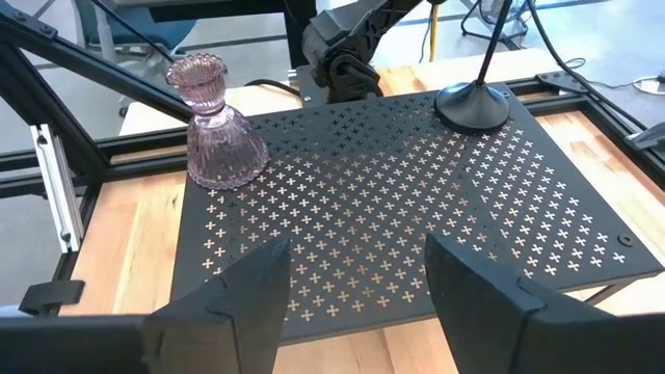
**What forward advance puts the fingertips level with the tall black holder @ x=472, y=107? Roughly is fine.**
Around 21 centimetres to go.

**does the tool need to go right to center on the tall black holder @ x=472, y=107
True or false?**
true

